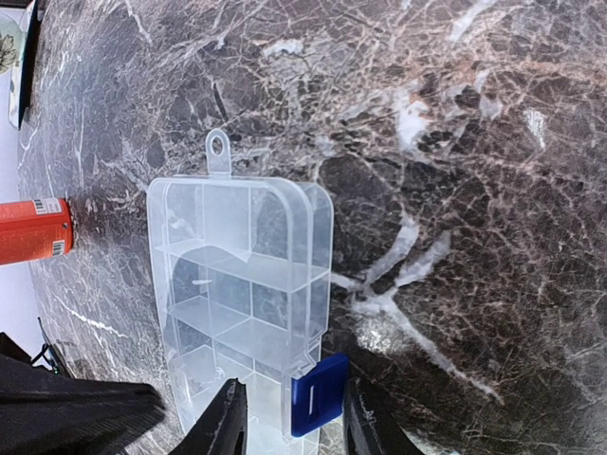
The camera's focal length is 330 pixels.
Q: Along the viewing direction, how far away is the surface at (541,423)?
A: Approximately 0.060 meters.
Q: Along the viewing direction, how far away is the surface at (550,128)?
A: Approximately 0.054 meters.
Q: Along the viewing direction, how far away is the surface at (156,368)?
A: Approximately 0.181 meters.
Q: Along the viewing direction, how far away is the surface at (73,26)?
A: Approximately 0.209 meters.
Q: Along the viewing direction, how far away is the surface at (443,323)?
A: Approximately 0.076 meters.
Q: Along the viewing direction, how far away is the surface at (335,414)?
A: Approximately 0.092 meters.
